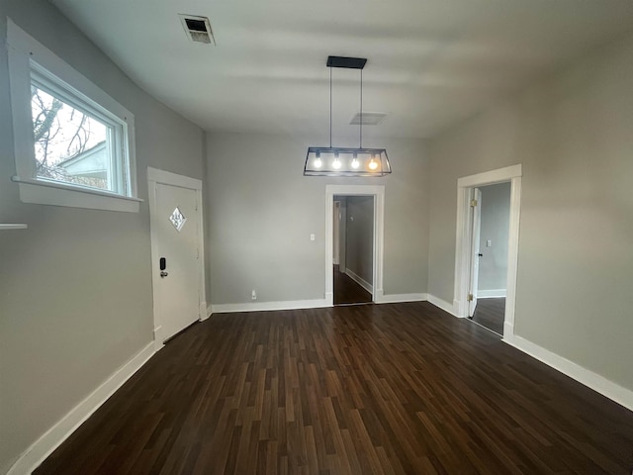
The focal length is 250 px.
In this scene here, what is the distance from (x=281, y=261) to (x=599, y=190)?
12.8ft

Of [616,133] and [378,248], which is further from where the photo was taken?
[378,248]

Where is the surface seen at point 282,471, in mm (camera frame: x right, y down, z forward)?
(-207, 1421, 1544)

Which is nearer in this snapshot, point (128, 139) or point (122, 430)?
point (122, 430)

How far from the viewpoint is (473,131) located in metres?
3.67

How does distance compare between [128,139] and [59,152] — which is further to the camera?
[128,139]

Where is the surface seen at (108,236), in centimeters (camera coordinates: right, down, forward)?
(-184, -1, 225)

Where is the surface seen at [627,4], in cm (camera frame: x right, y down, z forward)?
(212, -158, 173)

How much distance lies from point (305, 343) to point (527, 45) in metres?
3.68

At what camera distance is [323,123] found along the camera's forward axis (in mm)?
3805

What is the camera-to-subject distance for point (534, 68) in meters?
2.49

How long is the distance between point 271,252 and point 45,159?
2.97m

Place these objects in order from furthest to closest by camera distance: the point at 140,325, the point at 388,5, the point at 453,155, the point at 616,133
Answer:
the point at 453,155, the point at 140,325, the point at 616,133, the point at 388,5

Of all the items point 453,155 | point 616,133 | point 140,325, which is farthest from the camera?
point 453,155

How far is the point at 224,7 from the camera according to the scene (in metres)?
1.75

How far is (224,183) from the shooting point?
13.8 feet

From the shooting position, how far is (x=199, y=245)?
384cm

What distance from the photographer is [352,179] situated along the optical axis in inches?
178

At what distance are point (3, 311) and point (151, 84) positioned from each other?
2.43 m

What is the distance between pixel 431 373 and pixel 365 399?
0.83 metres

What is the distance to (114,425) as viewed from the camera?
76.0 inches

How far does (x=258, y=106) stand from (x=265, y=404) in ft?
10.7

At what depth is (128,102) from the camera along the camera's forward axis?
257cm
